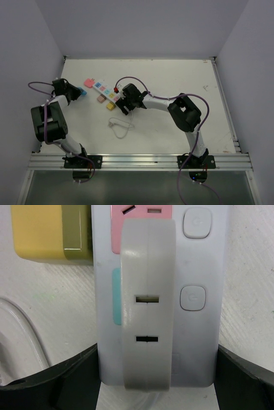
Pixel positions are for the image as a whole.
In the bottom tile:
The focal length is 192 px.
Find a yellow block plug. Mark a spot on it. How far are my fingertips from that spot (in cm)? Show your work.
Where the fingertips would meet: at (157, 347), depth ≈ 14.9 cm
Yellow block plug: at (49, 231), depth ≈ 10.4 cm
Forward = object depth - fingertip depth = 10.4 - 14.9 = -4.5 cm
Right of the fingertips ≈ -5.9 cm
Down from the fingertips ≈ -6.9 cm
Distance = √(forward² + right² + down²) = √((-4.5)² + (-5.9)² + (-6.9)²) = 10.1 cm
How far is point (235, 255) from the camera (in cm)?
12.7
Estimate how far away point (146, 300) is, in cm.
9.0
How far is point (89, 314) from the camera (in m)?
0.138
